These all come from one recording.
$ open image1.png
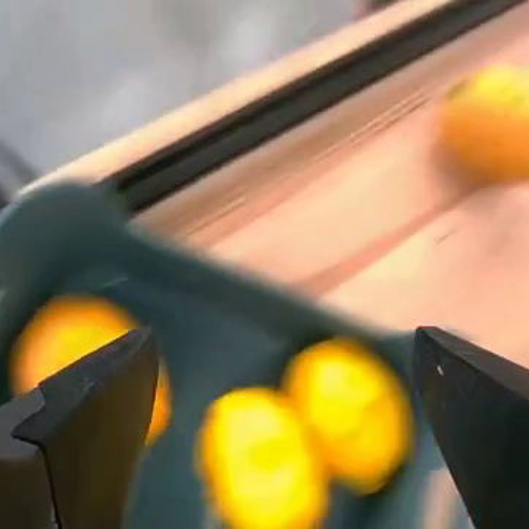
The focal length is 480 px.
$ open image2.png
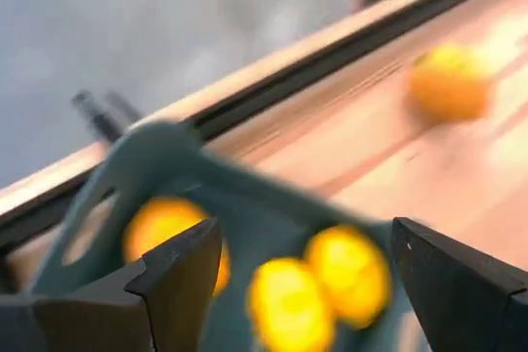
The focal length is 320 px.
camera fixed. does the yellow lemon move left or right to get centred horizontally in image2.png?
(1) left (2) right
1
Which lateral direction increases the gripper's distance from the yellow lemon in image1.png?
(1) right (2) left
2
